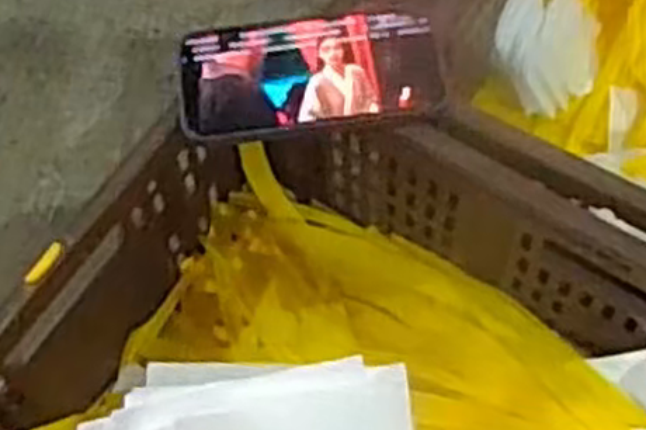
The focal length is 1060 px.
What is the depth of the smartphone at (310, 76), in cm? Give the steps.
Edge pixels: (180, 91), (440, 62)
True span parallel to the image plane: about 16.4 cm
Span in pixels = sqrt((440 - 180)^2 + (91 - 62)^2) = 262 px
Distance = focal length * true span / span in pixels = 1060 * 16.4 / 262 = 66.4 cm
